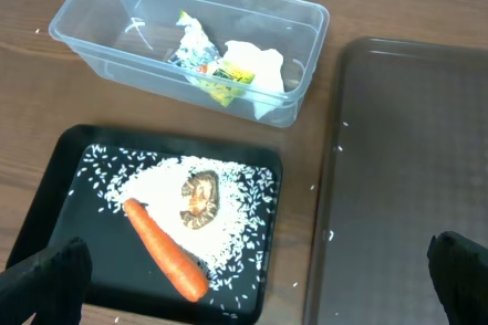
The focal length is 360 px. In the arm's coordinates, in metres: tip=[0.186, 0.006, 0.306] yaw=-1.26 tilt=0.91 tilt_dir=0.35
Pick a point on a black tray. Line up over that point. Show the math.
Black tray: pixel (53, 231)
Where the gripper would land: (270, 287)
Error right in the image ≈ -0.251 m
Error up in the image ≈ 0.055 m
Image right, in the arm's axes = (cos(yaw), sin(yaw)) = (cos(-1.26), sin(-1.26)) = (0.306, -0.952)
Image up, in the arm's axes = (-sin(yaw), cos(yaw)) = (0.952, 0.306)
Move = error right × image right + error up × image up = -0.251 × (0.306, -0.952) + 0.055 × (0.952, 0.306) = (-0.024, 0.256) m
Target = tip + move = (0.186, 0.006) + (-0.024, 0.256) = (0.162, 0.262) m
Length of the move = √((-0.024)² + 0.256²) = 0.257 m
Lined up before moving (within 0.02 m)? 0.257 ≥ 0.02, so no
